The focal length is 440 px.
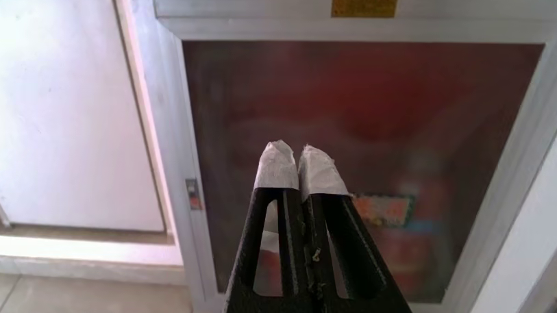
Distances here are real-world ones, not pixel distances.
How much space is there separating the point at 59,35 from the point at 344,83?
2.049ft

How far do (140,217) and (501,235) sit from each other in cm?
92.6

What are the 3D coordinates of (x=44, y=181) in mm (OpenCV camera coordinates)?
(-654, 71, 1211)

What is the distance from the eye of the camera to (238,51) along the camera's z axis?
0.704 m

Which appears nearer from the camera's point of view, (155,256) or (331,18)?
(331,18)

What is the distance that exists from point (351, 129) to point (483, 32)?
24.7 centimetres

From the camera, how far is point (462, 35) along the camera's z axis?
66.3 cm

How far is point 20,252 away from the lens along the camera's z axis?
4.498ft

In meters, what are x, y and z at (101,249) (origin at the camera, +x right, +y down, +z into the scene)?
(-0.540, 0.284, 1.322)

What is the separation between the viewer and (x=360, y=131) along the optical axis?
784 millimetres

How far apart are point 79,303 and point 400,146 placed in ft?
3.594

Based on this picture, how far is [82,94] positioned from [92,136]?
0.120m

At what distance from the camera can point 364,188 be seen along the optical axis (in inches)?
34.03

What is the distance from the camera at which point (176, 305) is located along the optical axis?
1.335 metres

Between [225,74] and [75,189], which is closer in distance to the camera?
[225,74]

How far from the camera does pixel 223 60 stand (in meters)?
0.715

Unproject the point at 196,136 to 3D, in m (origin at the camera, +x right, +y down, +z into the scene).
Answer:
(-0.150, -0.036, 0.817)

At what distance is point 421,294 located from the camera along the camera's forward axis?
106.7 cm

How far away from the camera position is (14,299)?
52.72 inches

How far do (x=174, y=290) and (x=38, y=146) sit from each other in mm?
592

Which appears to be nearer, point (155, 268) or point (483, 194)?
point (483, 194)
